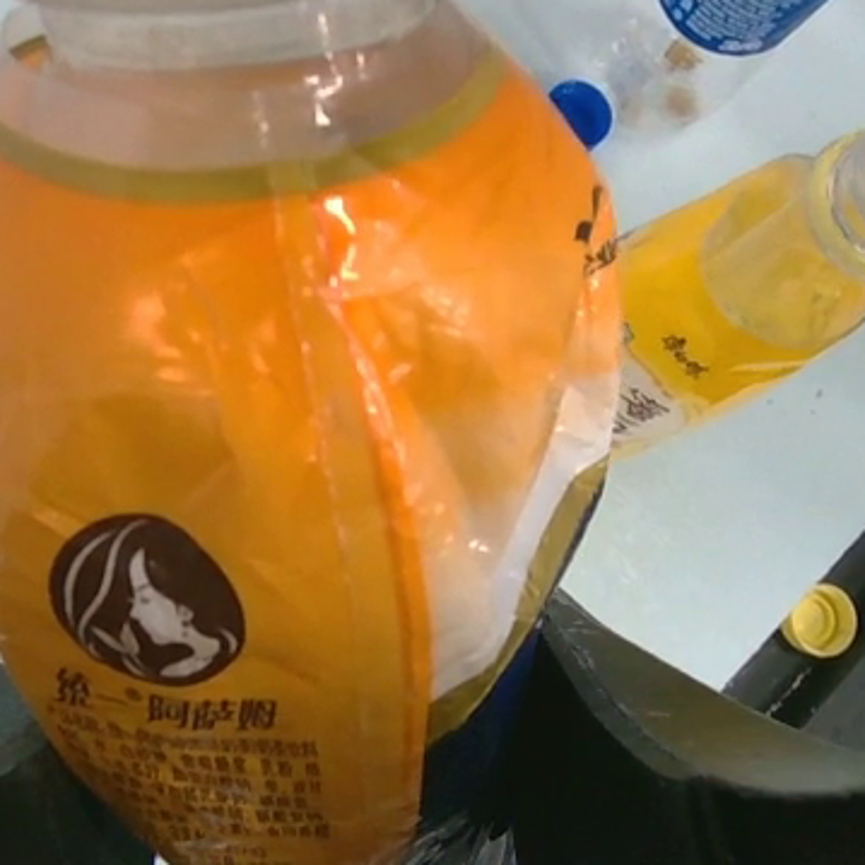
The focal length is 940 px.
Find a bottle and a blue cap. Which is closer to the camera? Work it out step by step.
Bottle: pixel (762, 271), depth ≈ 21.1 cm
Blue cap: pixel (586, 107), depth ≈ 40.4 cm
Comparison: 21.1 < 40.4
Answer: bottle
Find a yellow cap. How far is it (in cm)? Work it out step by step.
Location: (820, 625)
Endpoints: (801, 601), (847, 647)
Size in pixels = √((847 - 801)² + (647 - 601)²) = 65 px
True size ≈ 2.8 cm
Depth = focal length × true size / size in pixels = 940 × 2.8 / 65 = 40.5 cm
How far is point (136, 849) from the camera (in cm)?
10.2
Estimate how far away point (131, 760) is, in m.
0.080
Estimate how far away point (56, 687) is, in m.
0.078
